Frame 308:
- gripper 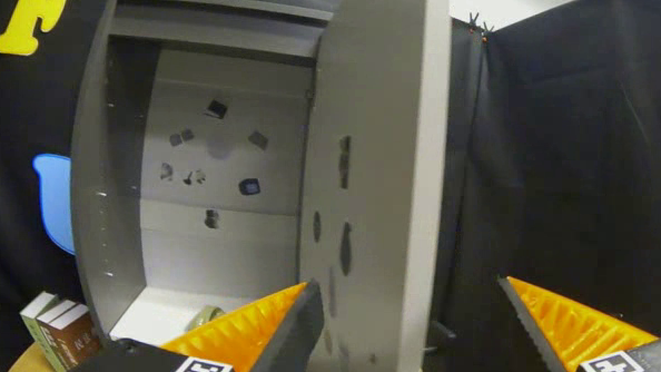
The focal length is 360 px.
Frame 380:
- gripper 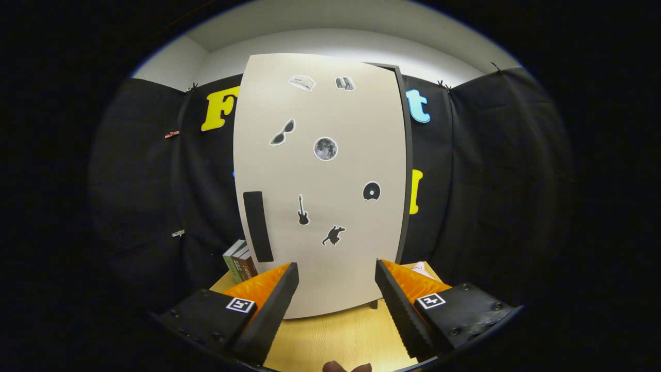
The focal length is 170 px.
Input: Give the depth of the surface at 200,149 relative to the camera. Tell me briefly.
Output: It's 0.734 m away.
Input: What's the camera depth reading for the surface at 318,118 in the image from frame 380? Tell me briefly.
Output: Its depth is about 0.263 m.
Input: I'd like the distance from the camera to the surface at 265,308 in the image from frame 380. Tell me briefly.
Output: Around 0.069 m.
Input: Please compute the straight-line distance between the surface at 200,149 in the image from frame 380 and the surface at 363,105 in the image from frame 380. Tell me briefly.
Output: roughly 0.953 m
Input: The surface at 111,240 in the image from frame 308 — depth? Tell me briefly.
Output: The surface at 111,240 in the image from frame 308 sits about 0.561 m away.
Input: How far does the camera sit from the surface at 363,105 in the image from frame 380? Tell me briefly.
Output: Maybe 0.288 m.
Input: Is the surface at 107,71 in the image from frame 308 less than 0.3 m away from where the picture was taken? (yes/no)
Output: no
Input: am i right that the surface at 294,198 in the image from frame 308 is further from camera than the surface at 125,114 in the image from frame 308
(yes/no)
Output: yes
